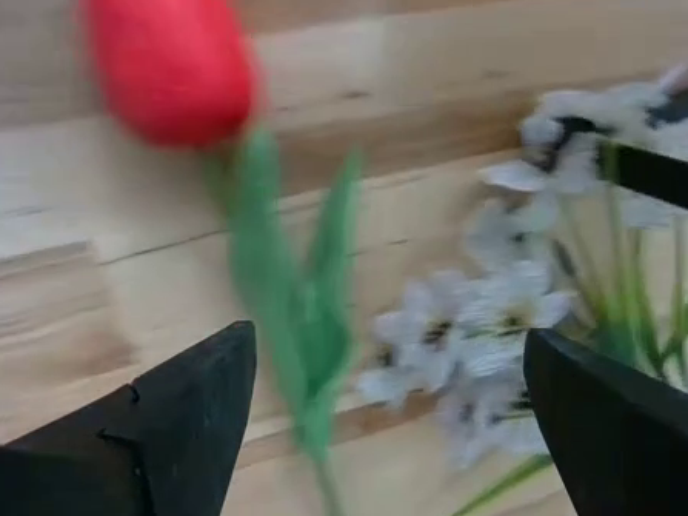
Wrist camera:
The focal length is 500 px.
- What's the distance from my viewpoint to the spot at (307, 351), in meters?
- 0.158 meters
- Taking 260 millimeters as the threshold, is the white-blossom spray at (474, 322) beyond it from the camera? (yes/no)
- No
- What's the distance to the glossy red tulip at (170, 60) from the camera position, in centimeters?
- 10.6 centimeters
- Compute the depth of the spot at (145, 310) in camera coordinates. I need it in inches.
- 6.0 inches
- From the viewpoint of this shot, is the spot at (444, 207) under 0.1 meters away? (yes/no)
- No
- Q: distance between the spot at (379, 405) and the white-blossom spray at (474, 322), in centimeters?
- 6.7 centimeters
